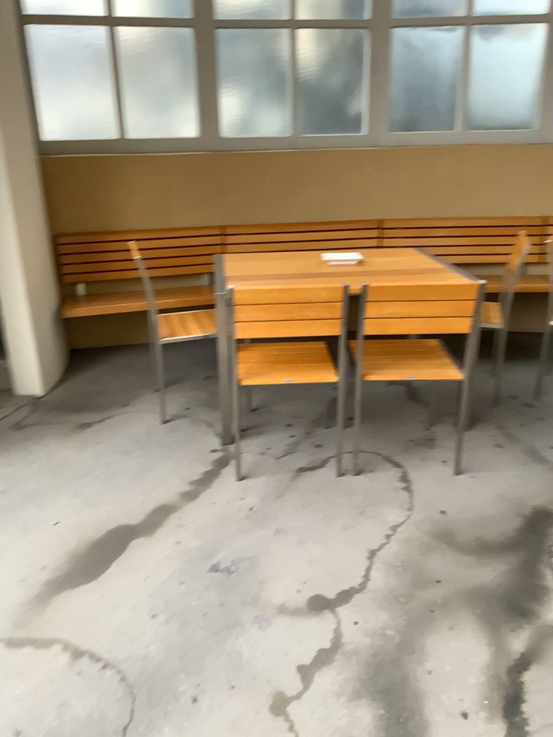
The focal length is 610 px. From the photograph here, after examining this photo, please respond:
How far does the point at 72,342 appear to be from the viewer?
13.3 ft

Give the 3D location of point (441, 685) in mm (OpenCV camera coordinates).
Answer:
(437, 858, 1614)

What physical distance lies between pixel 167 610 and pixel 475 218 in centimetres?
334

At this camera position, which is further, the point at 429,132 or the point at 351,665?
the point at 429,132

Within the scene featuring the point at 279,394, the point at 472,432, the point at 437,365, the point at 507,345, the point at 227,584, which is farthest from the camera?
the point at 507,345

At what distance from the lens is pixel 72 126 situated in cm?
387

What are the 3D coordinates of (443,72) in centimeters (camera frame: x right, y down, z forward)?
(113, -194, 411)

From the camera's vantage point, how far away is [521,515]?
2.32 m

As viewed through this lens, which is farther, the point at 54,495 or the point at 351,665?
the point at 54,495

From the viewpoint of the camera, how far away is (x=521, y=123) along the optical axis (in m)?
4.17

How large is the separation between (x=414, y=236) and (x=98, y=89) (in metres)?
2.25

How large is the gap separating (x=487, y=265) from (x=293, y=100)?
5.52ft

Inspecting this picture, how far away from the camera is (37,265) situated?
344 cm

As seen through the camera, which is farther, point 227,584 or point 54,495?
point 54,495

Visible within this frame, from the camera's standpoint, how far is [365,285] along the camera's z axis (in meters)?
2.29

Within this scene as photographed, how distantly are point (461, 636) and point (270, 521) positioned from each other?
80cm

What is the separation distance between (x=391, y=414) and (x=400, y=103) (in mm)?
2264

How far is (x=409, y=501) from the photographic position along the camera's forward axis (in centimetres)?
243

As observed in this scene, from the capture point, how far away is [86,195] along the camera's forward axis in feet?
12.7

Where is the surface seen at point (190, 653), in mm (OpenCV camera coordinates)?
(-240, 826, 1722)

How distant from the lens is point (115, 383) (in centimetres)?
363

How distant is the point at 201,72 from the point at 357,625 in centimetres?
346

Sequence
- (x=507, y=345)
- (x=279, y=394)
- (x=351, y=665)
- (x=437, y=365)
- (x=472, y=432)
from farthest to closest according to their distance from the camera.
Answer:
(x=507, y=345), (x=279, y=394), (x=472, y=432), (x=437, y=365), (x=351, y=665)
